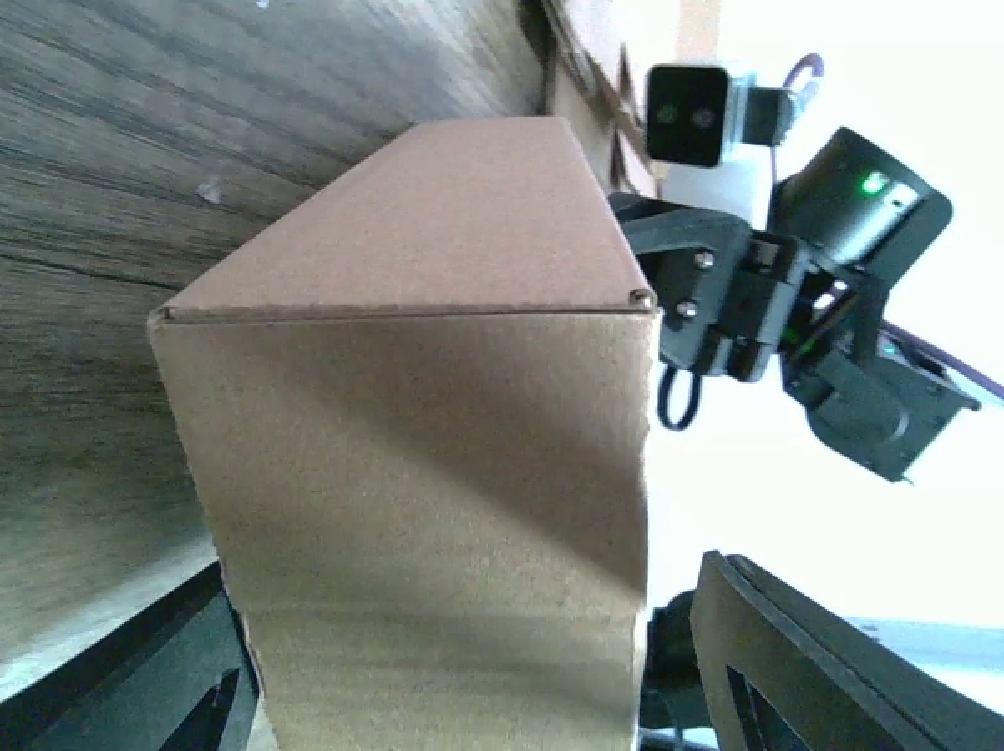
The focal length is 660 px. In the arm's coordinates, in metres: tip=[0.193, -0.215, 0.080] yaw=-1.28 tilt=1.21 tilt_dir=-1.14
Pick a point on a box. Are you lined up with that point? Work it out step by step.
Box: pixel (405, 376)
Where the gripper would land if lowered vertically: (96, 501)
Offset right in the picture ≈ -0.020 m (measured parallel to the ground, though from here the point appears right of the landing spot)
Offset up in the picture ≈ 0.041 m
Picture right, in the arm's axes = (cos(yaw), sin(yaw)) = (cos(-1.28), sin(-1.28)) = (0.287, -0.958)
Picture up, in the arm's axes = (-sin(yaw), cos(yaw)) = (0.958, 0.287)
Move = offset right · picture right + offset up · picture up = -0.020 · (0.287, -0.958) + 0.041 · (0.958, 0.287) = (0.034, 0.031) m
Goal = tip + move = (0.193, -0.215) + (0.034, 0.031) = (0.227, -0.184) m
Distance to move = √(0.034² + 0.031²) = 0.046 m
Lined up (within 0.02 m)? 0.046 ≥ 0.02, so no
